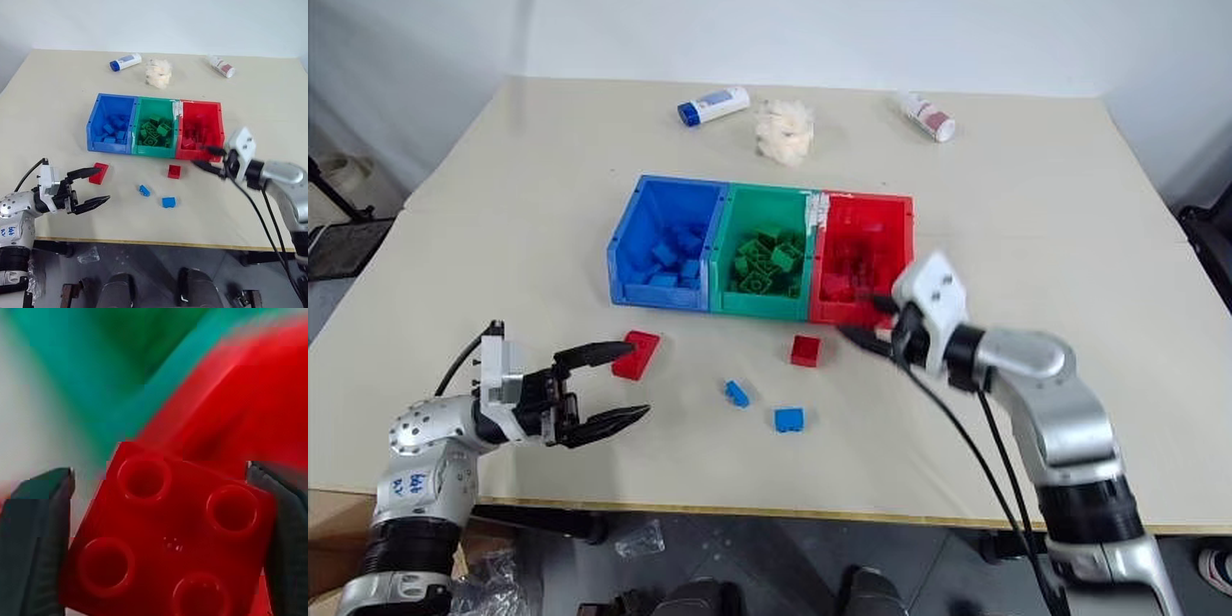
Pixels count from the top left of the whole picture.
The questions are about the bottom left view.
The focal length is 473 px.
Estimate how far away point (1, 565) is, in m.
0.06
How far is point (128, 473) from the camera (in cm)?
8.5
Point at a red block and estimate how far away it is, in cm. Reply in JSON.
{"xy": [167, 553], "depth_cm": 8.0}
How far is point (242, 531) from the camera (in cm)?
8.0
